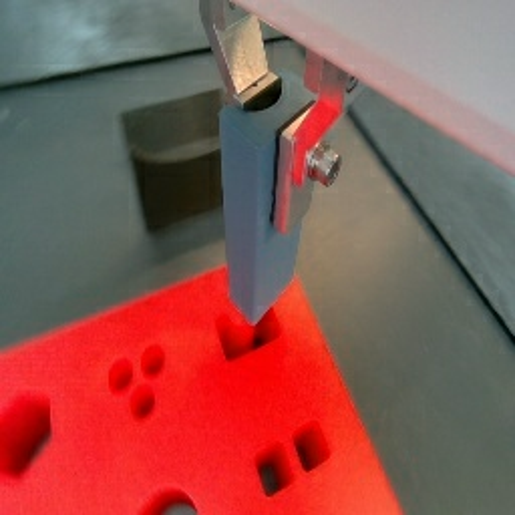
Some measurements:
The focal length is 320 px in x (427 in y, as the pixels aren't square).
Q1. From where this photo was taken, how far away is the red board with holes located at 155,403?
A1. about 7.4 inches

